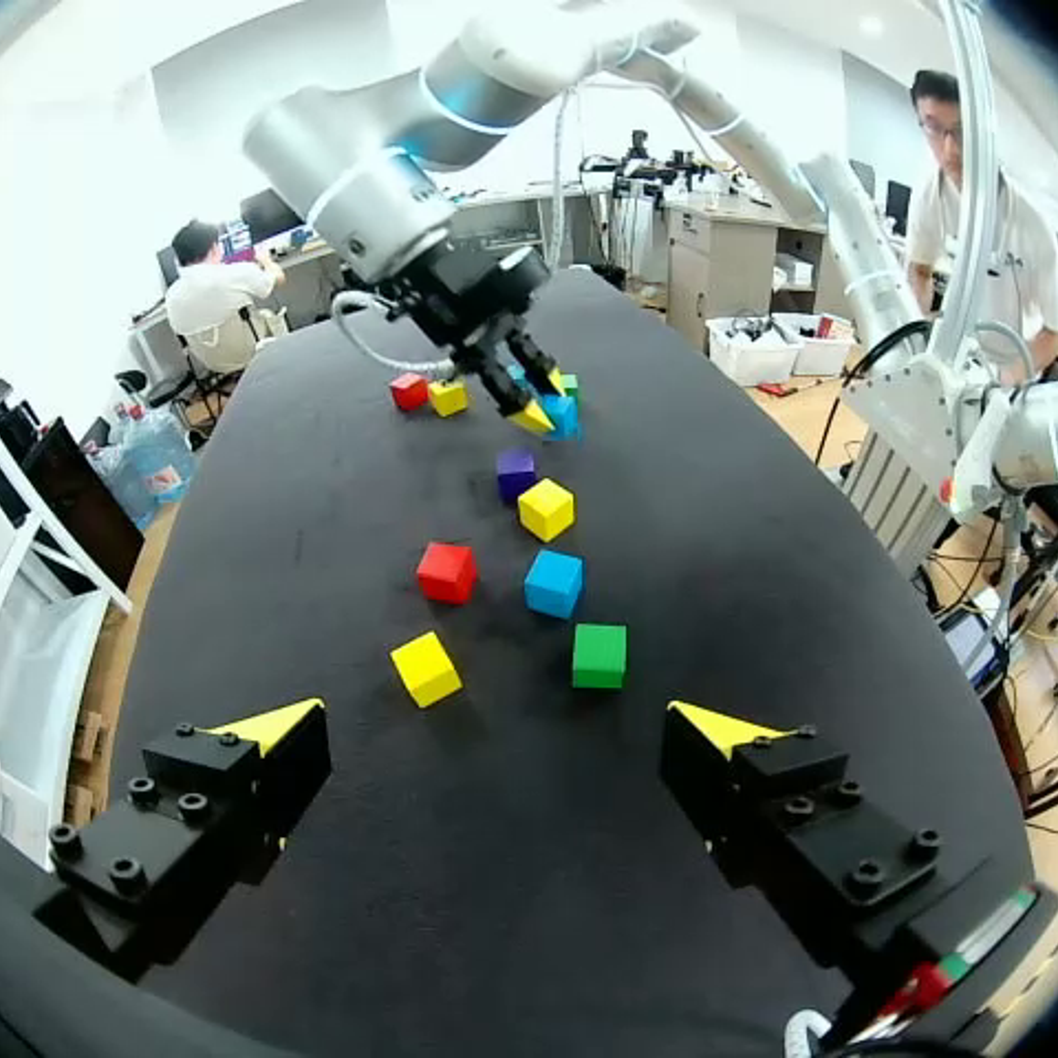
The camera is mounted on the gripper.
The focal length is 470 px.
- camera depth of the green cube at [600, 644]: 0.262 m
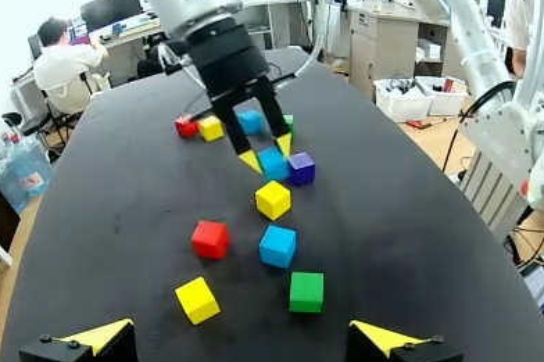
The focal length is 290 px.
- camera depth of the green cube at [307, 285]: 0.261 m
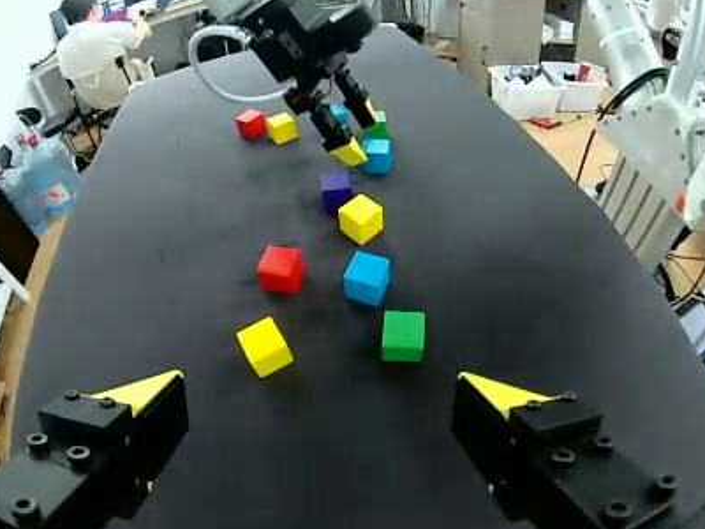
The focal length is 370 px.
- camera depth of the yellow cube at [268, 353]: 0.262 m
